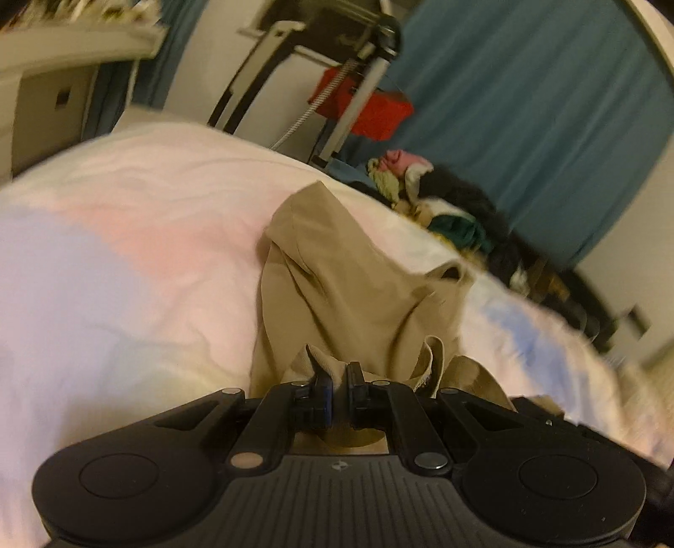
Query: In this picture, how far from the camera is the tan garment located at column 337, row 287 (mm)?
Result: 267mm.
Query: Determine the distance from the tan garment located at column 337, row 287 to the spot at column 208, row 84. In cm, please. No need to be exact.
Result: 161cm.
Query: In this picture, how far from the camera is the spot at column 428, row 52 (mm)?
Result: 1088mm.
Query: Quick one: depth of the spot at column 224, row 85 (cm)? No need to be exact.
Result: 127cm.
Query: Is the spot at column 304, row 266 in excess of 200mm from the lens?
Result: Yep.
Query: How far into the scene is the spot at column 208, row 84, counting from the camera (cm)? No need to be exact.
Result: 125cm.
